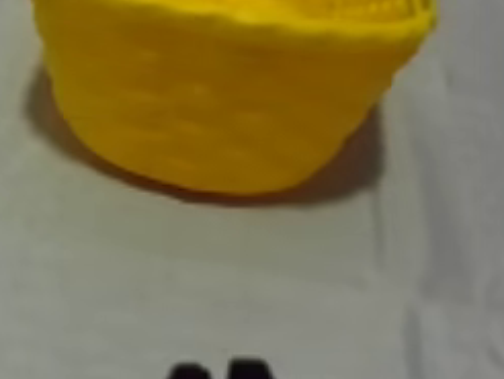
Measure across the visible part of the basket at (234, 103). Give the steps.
True size ≈ 16.9 cm
Edges: (35, 26), (435, 26)
Apparent size = 435 - 35 = 400 px
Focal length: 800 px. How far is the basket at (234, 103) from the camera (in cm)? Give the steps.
Depth = focal length · true size / apparent size = 800 · 16.9 / 400 = 33.8 cm
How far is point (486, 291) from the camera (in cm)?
37.2
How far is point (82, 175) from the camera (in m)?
0.369
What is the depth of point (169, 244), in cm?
35.1
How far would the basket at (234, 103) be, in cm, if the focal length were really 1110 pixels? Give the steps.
Depth = focal length · true size / apparent size = 1110 · 16.9 / 400 = 46.9 cm
